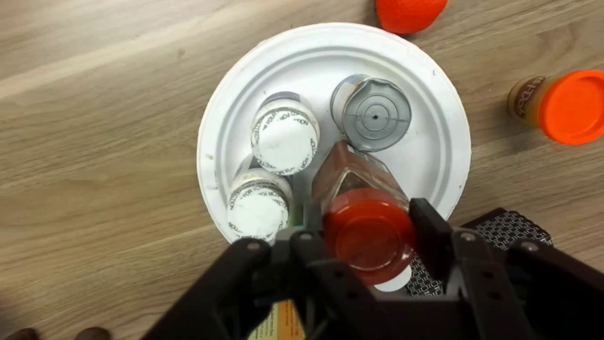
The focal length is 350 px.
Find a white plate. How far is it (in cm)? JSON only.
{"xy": [300, 62], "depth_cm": 26.1}
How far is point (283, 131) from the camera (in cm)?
20.2
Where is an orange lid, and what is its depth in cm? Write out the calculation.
Position in the image: (571, 106)
Edge pixels: (571, 72), (571, 144)
Size in the image = 144 − 72 = 72 px
Real size ≈ 5.0 cm
Depth = focal length × real size / size in the image = 350 × 5.0 / 72 = 24.3 cm
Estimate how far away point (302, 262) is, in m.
0.109
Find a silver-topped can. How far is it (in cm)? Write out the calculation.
Position in the image: (370, 102)
Edge pixels: (342, 133), (399, 87)
Size in the image = √((399 − 342)² + (133 − 87)²) = 73 px
Real size ≈ 4.5 cm
Depth = focal length × real size / size in the image = 350 × 4.5 / 73 = 21.6 cm
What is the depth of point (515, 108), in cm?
27.6
